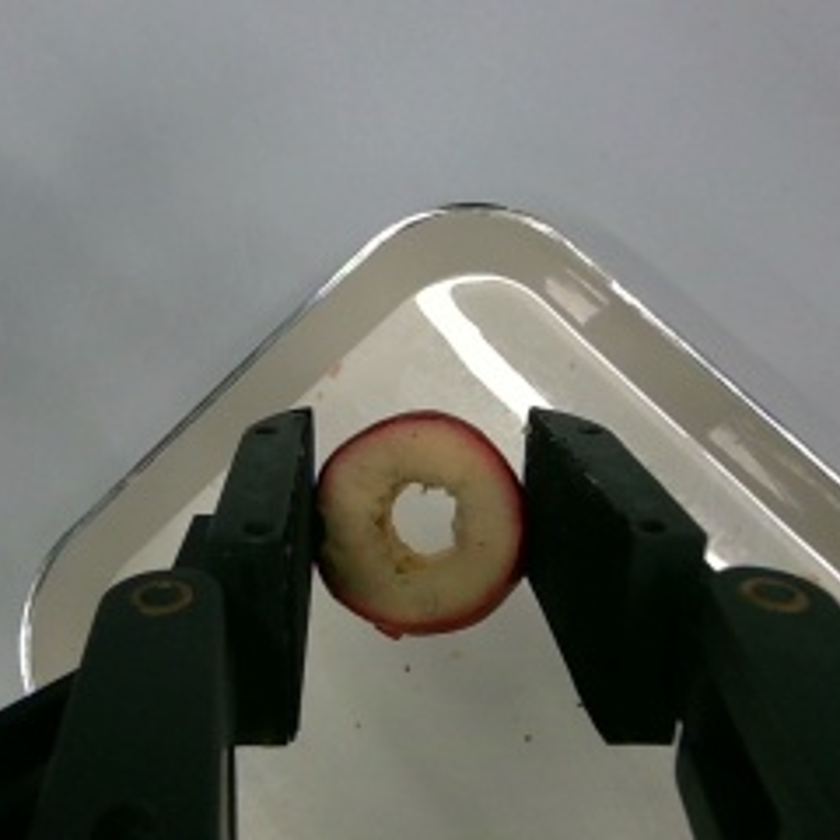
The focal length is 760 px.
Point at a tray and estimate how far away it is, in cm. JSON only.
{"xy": [474, 323], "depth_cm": 17.2}
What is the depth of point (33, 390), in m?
0.200
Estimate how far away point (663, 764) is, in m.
0.146
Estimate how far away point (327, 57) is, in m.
0.198
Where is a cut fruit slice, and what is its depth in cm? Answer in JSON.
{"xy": [414, 589], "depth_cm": 8.2}
